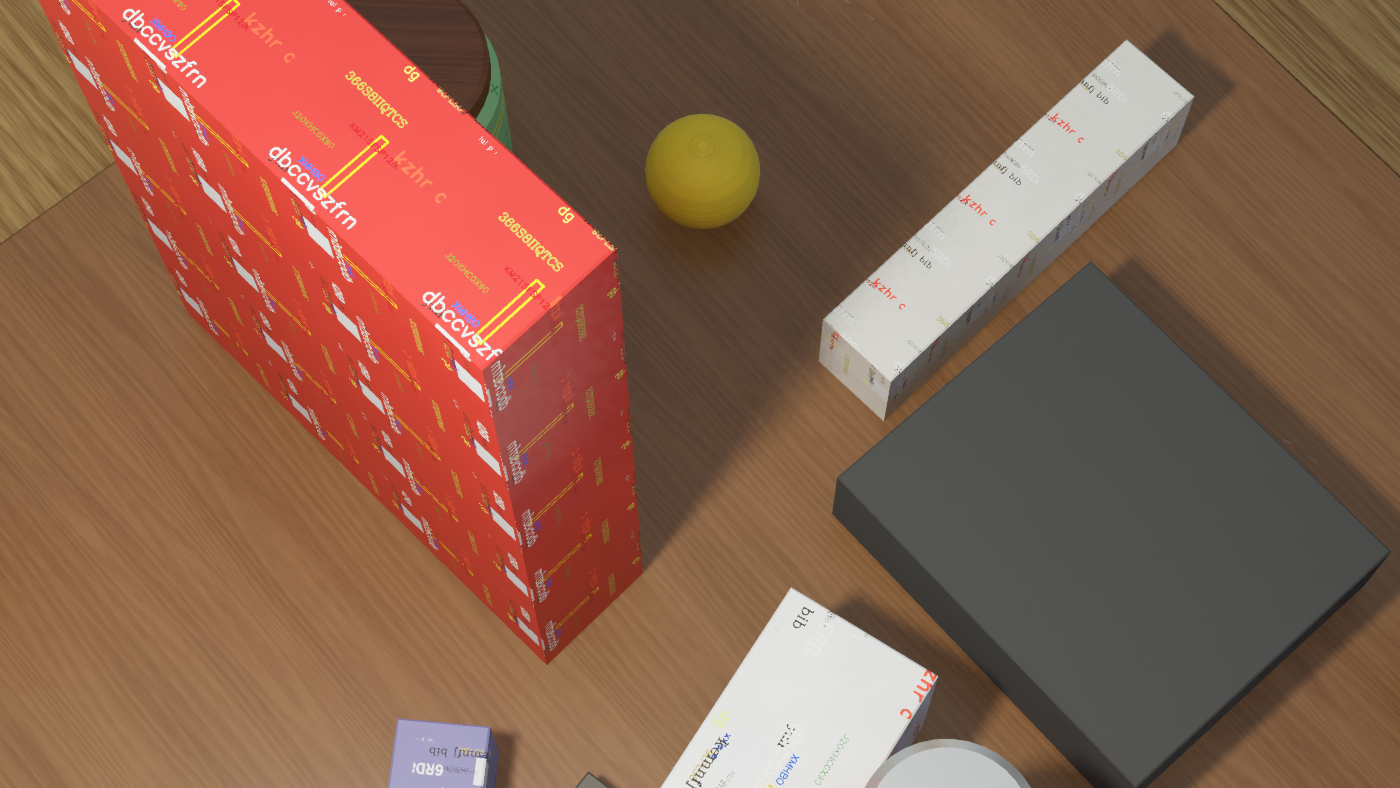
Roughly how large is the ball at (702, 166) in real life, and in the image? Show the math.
Real size ≈ 4.7 cm
Edge pixels: (702, 114), (702, 228)
Size in pixels = 228 − 114 = 114 px
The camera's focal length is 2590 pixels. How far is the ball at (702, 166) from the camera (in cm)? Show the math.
Depth = focal length × real size / size in pixels = 2590 × 4.7 / 114 = 106.8 cm
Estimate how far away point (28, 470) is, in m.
1.075
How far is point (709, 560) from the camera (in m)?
1.060
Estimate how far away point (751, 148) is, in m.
1.088
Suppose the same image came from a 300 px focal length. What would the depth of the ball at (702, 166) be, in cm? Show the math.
Depth = focal length × real size / size in pixels = 300 × 4.7 / 114 = 12.4 cm
